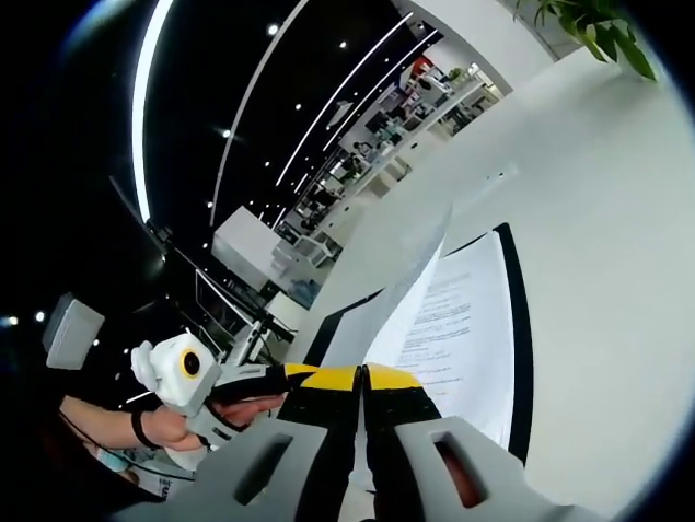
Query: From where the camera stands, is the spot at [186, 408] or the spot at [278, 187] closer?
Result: The spot at [186, 408]
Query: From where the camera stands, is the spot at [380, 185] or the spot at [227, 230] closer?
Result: The spot at [380, 185]
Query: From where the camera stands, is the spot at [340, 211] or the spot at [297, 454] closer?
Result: The spot at [297, 454]
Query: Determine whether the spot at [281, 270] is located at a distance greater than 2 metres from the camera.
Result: Yes
